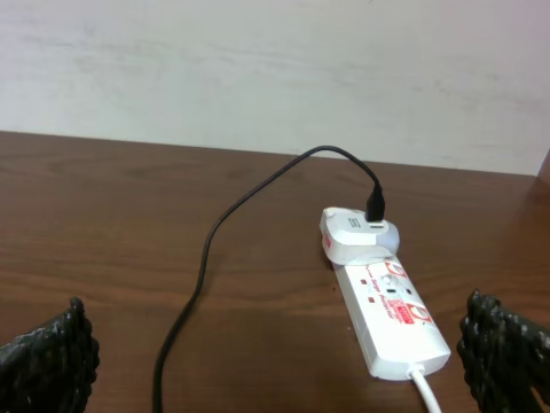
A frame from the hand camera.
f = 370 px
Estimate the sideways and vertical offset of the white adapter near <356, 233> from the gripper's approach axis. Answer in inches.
right 3.0 inches, down 3.7 inches
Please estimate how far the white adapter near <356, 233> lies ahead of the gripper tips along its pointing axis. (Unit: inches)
8.9 inches
